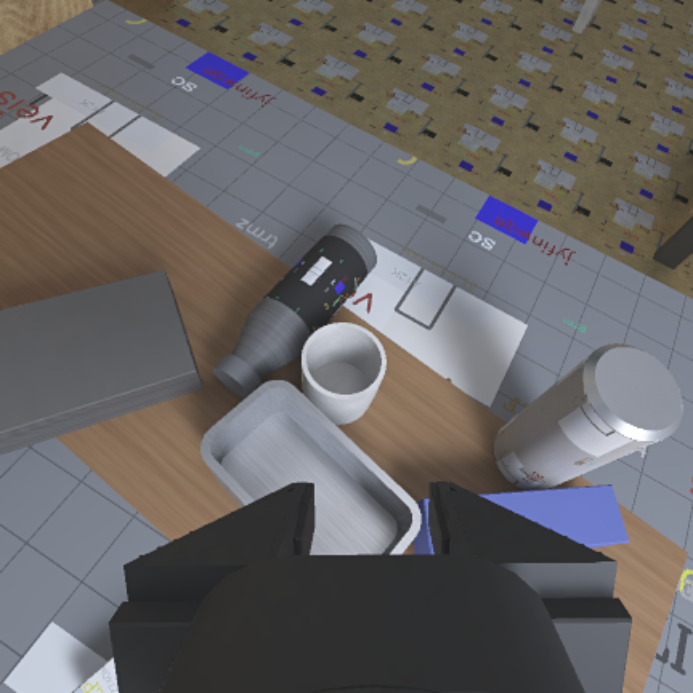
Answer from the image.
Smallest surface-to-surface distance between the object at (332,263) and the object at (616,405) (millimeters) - 150 millimeters
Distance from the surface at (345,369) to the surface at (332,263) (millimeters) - 80 millimeters
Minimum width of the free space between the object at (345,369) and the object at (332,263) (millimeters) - 8 millimeters
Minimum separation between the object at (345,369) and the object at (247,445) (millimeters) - 7 millimeters
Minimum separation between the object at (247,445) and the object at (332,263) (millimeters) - 10 millimeters
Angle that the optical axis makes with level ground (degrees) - 62°
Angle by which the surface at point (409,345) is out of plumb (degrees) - 89°
